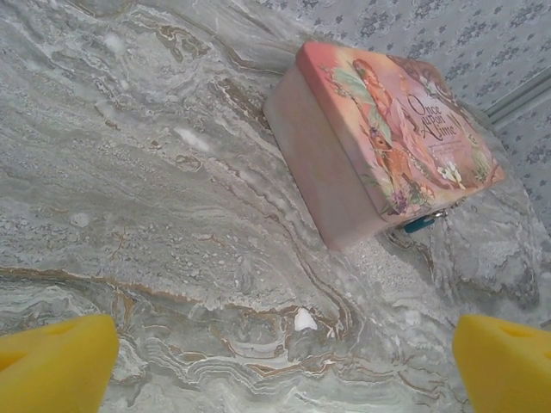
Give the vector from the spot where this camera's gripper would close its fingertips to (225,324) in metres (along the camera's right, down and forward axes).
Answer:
(-0.039, 0.048, 0.145)

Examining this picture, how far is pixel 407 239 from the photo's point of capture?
390 mm

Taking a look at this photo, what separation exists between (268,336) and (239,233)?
0.083 metres

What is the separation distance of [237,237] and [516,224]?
52.3 centimetres

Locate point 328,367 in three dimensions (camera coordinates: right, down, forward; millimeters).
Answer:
(38, 126, 264)

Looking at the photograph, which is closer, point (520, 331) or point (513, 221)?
point (520, 331)

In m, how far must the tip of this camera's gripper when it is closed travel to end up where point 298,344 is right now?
0.182

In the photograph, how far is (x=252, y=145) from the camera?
0.328m

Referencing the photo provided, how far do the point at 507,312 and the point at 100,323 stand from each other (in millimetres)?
498

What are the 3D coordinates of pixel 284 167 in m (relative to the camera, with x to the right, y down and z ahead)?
(0.005, -0.040, 0.337)

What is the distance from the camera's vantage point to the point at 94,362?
8.4cm

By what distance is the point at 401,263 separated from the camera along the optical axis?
0.366 m

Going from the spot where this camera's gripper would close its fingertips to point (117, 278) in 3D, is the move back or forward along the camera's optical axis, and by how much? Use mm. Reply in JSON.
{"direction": "forward", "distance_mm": 121}

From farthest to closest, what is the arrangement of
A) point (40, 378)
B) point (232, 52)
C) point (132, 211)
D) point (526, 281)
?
point (526, 281) > point (232, 52) > point (132, 211) > point (40, 378)

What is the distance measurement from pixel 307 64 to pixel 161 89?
13.1cm

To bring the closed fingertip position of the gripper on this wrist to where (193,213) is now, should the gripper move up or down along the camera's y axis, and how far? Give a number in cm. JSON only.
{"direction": "up", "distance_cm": 3.0}

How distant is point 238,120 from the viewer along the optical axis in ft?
1.091

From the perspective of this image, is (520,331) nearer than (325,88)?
Yes

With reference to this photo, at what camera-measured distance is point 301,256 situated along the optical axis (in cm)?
29.9

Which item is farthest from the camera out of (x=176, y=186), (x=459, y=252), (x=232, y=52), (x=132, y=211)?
(x=459, y=252)

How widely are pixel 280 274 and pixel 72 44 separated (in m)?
0.254

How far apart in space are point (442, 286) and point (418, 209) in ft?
0.533

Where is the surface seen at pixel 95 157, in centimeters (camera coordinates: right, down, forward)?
(-13.2, -3.6, 24.2)

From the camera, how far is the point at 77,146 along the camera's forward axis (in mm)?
238

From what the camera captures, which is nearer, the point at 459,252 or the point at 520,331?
the point at 520,331

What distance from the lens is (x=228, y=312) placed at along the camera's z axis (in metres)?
0.243

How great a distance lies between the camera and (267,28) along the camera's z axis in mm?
432
